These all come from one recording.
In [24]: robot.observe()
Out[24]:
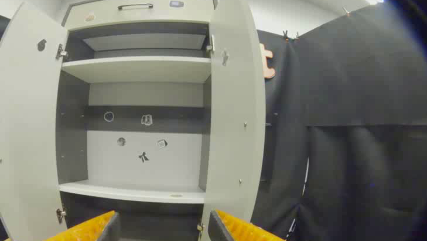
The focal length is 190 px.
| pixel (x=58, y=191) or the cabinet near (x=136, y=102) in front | pixel (x=58, y=191) |
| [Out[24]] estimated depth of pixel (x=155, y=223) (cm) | 59.8 |
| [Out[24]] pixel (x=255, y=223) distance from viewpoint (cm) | 110.0 |
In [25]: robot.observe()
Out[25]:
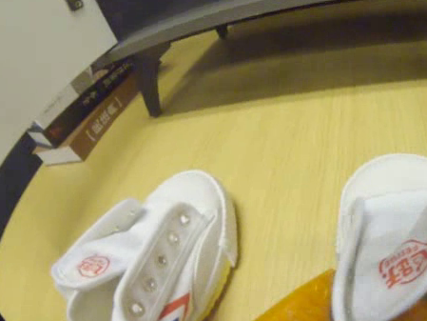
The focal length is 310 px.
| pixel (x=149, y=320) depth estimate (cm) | 12.4 |
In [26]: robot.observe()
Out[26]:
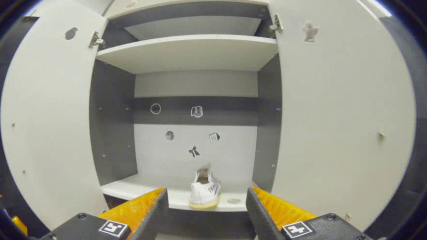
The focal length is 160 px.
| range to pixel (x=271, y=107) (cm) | 41.4 |
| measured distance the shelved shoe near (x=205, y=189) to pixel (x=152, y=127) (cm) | 37.2 |
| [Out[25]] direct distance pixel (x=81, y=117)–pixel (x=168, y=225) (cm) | 36.8 |
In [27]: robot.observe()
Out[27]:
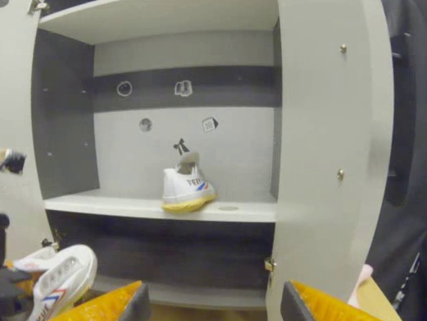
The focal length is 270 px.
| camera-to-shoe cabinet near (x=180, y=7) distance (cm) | 45.1 |
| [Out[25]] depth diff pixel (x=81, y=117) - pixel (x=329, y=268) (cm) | 29.3 |
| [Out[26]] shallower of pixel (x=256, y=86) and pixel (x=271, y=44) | pixel (x=271, y=44) |
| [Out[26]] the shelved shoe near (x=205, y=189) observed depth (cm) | 30.4 |
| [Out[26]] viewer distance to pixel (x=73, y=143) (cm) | 25.1 |
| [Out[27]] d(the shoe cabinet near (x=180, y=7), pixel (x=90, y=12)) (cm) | 18.2 |
